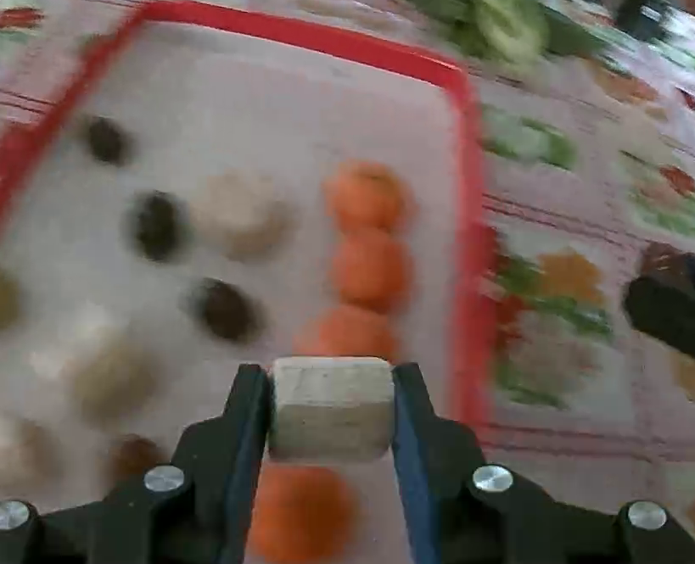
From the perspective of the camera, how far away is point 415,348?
208mm

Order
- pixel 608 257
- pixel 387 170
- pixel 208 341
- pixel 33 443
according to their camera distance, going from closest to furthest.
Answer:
1. pixel 33 443
2. pixel 208 341
3. pixel 387 170
4. pixel 608 257

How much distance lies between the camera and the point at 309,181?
0.243 meters

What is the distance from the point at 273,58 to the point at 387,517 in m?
0.250

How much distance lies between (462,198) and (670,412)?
15.0 cm

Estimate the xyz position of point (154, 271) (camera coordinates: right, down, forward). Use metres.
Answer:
(-0.078, -0.003, 0.201)

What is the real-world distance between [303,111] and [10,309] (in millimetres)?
178

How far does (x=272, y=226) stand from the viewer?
0.668 feet

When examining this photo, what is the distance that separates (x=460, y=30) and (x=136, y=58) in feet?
0.765

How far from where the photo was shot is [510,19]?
0.317 meters

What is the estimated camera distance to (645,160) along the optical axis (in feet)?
1.050

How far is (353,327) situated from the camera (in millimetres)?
175

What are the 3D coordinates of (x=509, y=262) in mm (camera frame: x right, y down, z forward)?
(78, -9, 244)

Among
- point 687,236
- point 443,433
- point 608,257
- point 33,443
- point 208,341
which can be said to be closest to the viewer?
point 443,433

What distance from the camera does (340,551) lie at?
0.526 feet

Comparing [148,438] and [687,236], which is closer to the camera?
[148,438]

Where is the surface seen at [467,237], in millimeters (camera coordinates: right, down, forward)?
(51, -19, 218)

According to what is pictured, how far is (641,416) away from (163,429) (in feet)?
0.677

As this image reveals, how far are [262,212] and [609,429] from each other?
176 millimetres

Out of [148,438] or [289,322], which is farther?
[289,322]

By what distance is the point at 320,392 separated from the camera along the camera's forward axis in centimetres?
10.9

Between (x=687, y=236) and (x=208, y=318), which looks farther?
(x=687, y=236)

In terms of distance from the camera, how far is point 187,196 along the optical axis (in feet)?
0.735
